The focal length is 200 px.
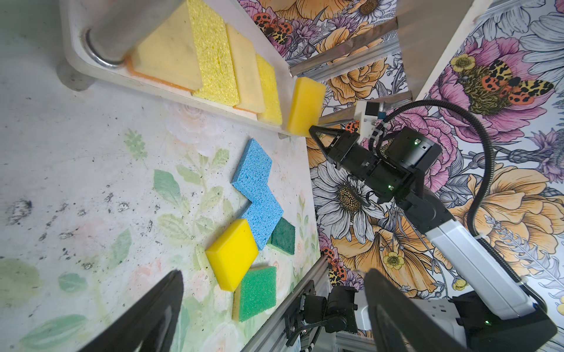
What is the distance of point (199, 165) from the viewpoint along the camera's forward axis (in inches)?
12.33

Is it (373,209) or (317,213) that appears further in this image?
(317,213)

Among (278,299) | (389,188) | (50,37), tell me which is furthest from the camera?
(278,299)

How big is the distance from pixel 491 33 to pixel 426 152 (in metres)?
0.651

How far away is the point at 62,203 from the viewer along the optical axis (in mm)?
174

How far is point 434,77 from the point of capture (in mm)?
304

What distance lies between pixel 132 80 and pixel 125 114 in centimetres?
6.9

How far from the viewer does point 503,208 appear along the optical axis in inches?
23.84

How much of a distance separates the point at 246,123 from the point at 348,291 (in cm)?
44.8

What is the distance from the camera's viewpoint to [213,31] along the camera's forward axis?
0.266m

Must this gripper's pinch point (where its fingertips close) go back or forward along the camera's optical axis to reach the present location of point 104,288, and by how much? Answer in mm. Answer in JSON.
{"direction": "forward", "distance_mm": 94}

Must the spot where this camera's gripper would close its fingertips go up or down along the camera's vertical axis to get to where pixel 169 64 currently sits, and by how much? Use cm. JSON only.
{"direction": "up", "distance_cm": 14.6}

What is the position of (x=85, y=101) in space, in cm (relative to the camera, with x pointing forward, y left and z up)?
(19.9, 19.1, 6.4)

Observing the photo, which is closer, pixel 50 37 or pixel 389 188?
pixel 50 37

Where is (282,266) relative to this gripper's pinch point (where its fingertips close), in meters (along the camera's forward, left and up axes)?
(0.397, -0.015, -0.175)

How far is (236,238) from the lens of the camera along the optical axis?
0.322 meters

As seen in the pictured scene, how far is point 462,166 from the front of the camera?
65.2cm

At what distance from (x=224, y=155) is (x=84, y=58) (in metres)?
0.230

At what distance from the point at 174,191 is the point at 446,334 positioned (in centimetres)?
28.2

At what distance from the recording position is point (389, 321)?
3.20 inches

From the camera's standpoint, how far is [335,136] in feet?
1.386

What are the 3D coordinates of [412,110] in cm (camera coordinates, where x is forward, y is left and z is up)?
(72.6, -50.1, 20.7)

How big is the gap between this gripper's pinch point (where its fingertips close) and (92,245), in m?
0.197

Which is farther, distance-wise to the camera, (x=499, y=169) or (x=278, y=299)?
(x=499, y=169)

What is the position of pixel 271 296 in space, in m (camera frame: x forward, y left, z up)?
(0.395, 0.009, -0.235)

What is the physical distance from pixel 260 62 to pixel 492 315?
591mm

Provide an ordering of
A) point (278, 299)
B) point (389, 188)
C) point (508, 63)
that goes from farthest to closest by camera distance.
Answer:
point (508, 63), point (278, 299), point (389, 188)
